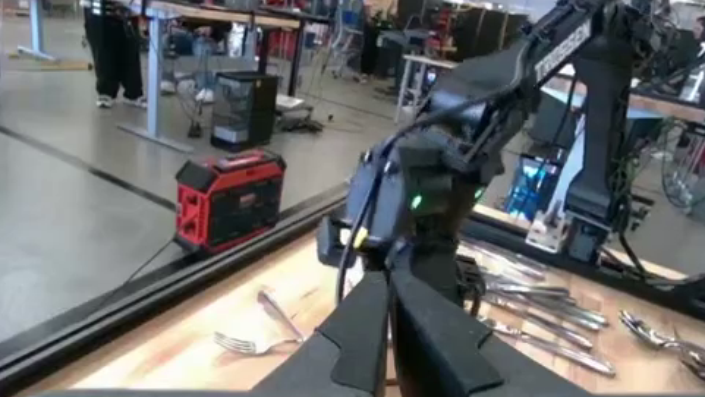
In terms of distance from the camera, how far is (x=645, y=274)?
0.72 metres

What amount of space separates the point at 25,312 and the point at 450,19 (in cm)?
465.9

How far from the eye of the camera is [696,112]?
6.114ft

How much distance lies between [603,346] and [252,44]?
391.5 centimetres

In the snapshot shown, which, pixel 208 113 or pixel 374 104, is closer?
pixel 208 113

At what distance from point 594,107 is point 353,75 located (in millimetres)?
5139

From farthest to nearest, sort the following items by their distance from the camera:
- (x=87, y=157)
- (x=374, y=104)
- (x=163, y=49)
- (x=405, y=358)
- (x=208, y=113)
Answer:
(x=374, y=104)
(x=208, y=113)
(x=163, y=49)
(x=87, y=157)
(x=405, y=358)

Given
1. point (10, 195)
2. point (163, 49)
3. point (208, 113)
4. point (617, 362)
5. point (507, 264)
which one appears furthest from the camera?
point (208, 113)

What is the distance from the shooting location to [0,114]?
343.1 cm

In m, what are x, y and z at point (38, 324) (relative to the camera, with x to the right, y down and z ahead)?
(-1.046, 0.420, 1.548)

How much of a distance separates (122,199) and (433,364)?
274.0 centimetres

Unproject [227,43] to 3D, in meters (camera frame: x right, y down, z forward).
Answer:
(-1.017, -1.265, 3.889)

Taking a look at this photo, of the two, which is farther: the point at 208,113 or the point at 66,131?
the point at 208,113

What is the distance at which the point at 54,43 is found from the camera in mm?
5232

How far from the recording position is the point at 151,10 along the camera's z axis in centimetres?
322.6

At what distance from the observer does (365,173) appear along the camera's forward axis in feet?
1.25

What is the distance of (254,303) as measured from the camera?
20.78 inches

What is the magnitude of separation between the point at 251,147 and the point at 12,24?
156.82 inches

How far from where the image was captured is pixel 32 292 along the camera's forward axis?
5.555 feet

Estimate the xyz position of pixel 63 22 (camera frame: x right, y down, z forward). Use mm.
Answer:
(-3413, -2078, 5590)

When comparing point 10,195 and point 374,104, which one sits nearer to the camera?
point 10,195

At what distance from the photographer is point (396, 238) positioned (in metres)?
0.38

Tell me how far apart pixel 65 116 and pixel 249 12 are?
1.65 meters
